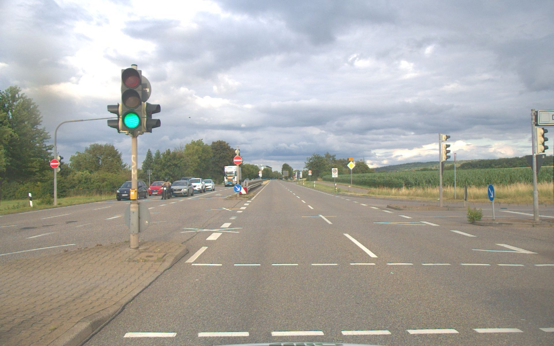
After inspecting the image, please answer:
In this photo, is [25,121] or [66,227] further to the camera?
[25,121]

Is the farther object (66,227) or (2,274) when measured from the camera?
(66,227)

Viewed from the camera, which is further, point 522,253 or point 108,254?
point 522,253

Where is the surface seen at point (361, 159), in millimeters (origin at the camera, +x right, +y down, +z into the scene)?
(7578, -981, 44421)

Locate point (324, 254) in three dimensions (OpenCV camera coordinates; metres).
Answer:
(0.86, 1.63, 9.45)

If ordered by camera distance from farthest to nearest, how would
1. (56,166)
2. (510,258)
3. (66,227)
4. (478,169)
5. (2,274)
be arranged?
(478,169) → (56,166) → (66,227) → (510,258) → (2,274)

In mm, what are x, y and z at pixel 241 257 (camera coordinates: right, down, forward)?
(-786, 1606, 9048)

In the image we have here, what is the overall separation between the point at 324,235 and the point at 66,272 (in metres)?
7.11

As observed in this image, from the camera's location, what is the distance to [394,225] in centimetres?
1573

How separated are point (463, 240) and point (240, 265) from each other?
21.5 feet

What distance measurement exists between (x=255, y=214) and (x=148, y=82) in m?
11.3

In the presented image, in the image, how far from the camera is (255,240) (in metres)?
11.6

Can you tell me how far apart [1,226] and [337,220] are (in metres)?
12.9

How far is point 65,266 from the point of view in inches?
306

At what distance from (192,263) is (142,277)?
135 centimetres

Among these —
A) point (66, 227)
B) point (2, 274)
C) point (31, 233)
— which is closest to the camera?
point (2, 274)

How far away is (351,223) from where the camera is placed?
16116 millimetres

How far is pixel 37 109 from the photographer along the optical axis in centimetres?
3749

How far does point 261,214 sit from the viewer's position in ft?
64.8

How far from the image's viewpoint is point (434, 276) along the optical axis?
7330mm

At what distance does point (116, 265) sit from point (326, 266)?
11.7 feet

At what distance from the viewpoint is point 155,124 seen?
9057 mm

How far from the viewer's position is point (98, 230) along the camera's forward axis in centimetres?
1436
